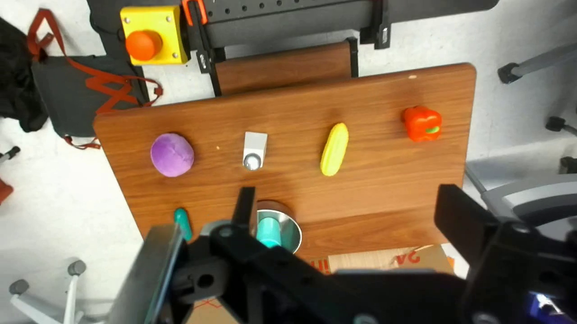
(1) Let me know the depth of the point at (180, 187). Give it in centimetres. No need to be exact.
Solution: Roughly 58cm.
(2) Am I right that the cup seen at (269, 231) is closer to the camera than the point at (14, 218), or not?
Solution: Yep.
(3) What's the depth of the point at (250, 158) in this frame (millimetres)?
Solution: Roughly 474mm.
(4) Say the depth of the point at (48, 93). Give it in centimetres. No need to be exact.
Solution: Roughly 119cm.
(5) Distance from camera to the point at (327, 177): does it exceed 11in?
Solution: Yep.
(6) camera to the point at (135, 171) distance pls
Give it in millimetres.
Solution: Roughly 562mm.
